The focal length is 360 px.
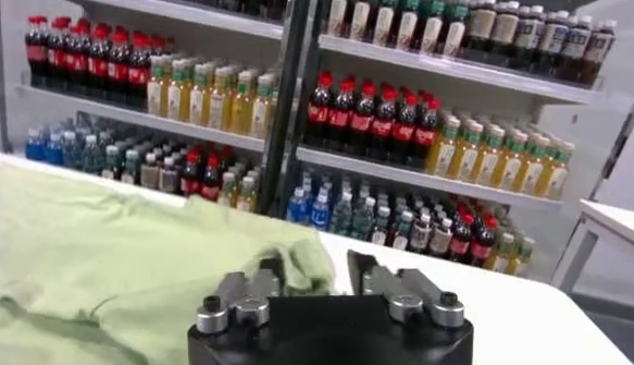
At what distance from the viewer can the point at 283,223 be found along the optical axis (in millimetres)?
474

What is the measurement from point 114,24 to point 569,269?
1.813 metres

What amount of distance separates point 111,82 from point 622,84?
1.571m

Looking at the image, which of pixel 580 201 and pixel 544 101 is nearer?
pixel 580 201

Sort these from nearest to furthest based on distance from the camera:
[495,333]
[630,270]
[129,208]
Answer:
[495,333], [129,208], [630,270]

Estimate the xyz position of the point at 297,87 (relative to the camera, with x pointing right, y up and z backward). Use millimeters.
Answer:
(-58, 278, -1063)

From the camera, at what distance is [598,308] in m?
1.934

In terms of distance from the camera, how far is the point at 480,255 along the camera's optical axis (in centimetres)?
122.8

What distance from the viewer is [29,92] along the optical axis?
1.174m

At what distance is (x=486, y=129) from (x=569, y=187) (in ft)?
1.085

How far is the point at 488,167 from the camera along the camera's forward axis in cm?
116.7

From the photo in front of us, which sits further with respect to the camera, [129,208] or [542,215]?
[542,215]

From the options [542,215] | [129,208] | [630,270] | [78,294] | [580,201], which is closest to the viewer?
[78,294]

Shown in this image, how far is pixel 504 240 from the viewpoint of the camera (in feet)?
3.983

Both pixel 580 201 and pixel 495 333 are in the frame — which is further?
pixel 580 201

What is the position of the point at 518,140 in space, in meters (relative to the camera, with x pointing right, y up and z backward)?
(0.631, 0.132, -1.137)

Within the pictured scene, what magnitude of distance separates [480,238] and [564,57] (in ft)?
1.998

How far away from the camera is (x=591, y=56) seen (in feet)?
3.563

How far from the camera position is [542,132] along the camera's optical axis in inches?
49.88

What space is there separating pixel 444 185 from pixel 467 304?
808 mm

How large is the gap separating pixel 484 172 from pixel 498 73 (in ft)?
1.006

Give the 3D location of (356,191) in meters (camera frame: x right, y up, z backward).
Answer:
(0.145, -0.033, -1.342)

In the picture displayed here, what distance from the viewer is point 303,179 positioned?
136.1 cm
